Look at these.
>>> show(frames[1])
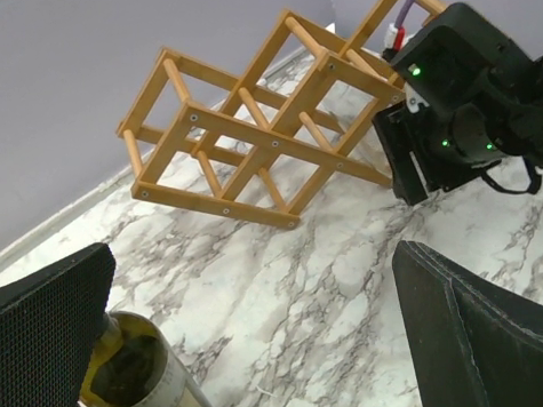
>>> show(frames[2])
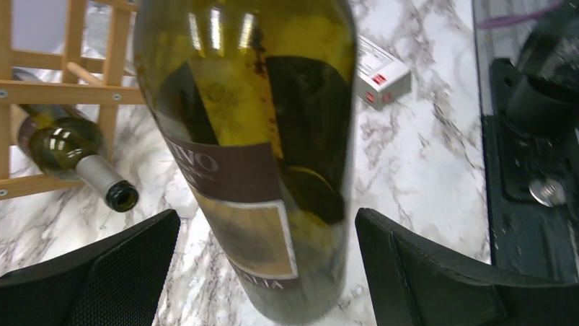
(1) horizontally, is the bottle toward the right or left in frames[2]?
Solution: left
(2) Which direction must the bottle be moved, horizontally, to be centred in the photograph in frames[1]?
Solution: right
